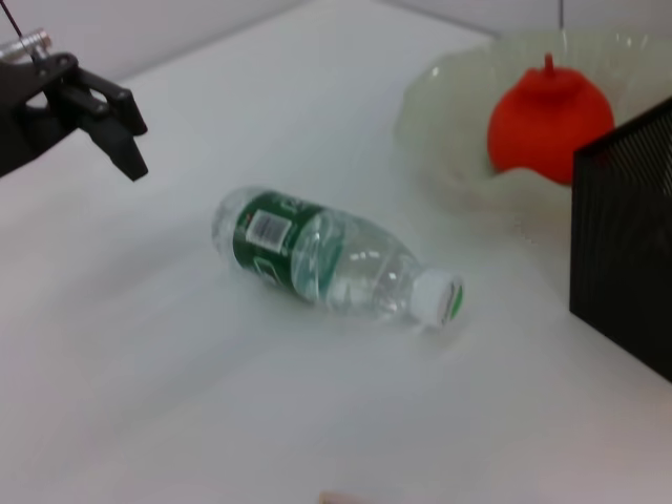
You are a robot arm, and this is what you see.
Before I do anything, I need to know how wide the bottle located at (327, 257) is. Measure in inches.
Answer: It's about 2.5 in across.
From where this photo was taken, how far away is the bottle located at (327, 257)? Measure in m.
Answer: Somewhere near 0.378 m.
